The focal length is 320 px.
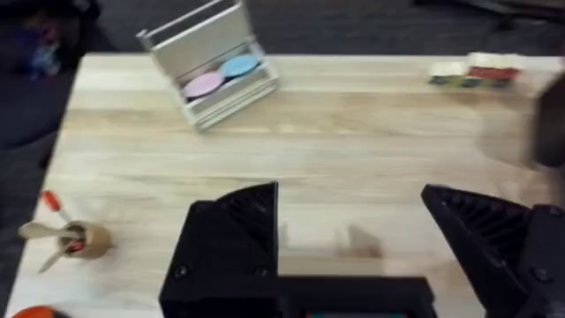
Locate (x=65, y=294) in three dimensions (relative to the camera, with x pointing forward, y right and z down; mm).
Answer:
(549, -366, 226)

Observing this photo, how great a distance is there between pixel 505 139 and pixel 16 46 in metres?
1.632

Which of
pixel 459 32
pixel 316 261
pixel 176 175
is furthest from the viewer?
pixel 459 32

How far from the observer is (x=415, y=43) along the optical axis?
65.80 inches

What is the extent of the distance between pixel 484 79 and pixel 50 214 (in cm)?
86.6

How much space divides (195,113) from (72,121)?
26.2 cm

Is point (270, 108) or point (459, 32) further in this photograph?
point (459, 32)

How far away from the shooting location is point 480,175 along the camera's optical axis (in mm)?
571

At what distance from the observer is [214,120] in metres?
0.632

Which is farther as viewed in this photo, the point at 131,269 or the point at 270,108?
the point at 270,108

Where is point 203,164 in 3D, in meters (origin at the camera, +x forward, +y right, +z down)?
(0.606, -0.144, 0.005)

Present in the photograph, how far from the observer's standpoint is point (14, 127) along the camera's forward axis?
3.786 feet

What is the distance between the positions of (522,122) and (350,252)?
0.404m

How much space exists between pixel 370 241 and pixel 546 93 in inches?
15.63

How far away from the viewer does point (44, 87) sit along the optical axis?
47.12 inches

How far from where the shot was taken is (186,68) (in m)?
0.657

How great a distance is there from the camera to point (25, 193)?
154.5 cm

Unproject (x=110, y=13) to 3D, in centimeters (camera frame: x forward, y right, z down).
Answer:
(186.5, -98.2, -86.2)

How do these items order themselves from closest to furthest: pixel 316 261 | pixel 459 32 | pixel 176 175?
1. pixel 316 261
2. pixel 176 175
3. pixel 459 32

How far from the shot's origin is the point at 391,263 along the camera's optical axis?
536 millimetres

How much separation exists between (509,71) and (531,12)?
5.013 feet

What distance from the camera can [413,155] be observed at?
58.8 centimetres
